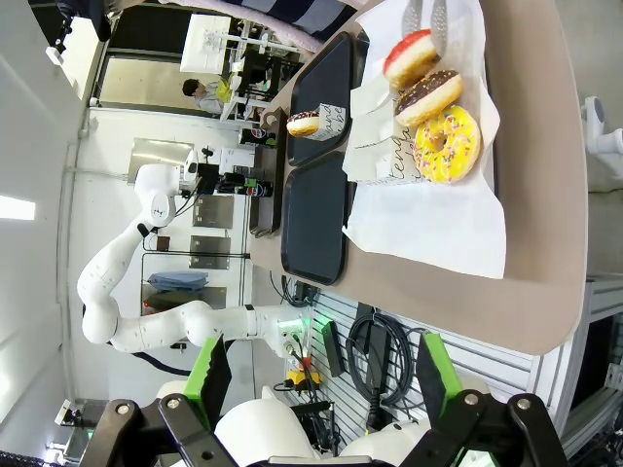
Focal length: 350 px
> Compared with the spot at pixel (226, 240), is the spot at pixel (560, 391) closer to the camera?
Yes.
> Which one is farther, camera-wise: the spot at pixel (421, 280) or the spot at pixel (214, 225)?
Comparing the spot at pixel (214, 225) and the spot at pixel (421, 280), the more distant object is the spot at pixel (214, 225).
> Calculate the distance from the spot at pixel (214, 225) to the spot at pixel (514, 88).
The spot at pixel (514, 88) lies at a distance from the spot at pixel (214, 225) of about 160 inches.
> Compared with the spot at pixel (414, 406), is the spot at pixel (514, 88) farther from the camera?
No.
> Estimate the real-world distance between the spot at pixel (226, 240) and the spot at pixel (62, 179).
Measured point to point, the spot at pixel (226, 240) and the spot at pixel (62, 179) are 83 inches apart.
